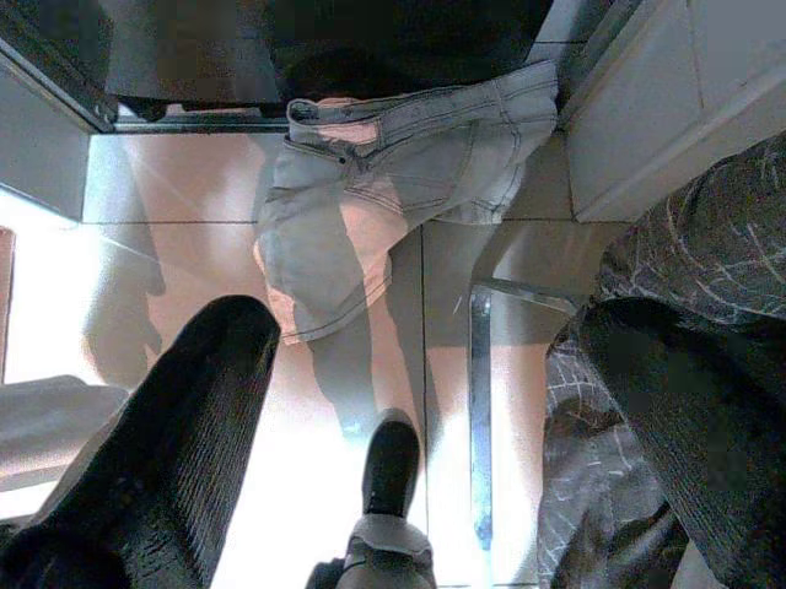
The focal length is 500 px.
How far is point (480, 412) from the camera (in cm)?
64.1
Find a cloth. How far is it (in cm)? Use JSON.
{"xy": [370, 168], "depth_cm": 62.3}
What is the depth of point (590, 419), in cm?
26.6
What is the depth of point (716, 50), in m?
0.37
